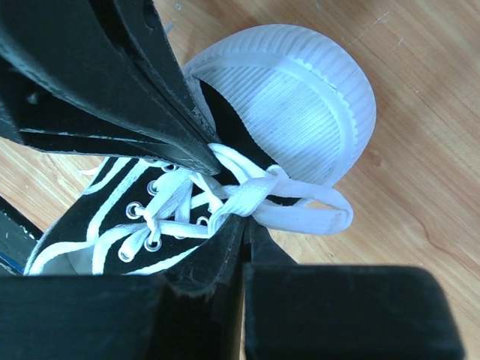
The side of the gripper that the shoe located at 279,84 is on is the right.
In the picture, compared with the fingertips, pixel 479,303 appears lower.
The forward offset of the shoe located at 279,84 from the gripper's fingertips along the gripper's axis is 31 millimeters.
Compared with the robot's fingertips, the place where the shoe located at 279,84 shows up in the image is higher.
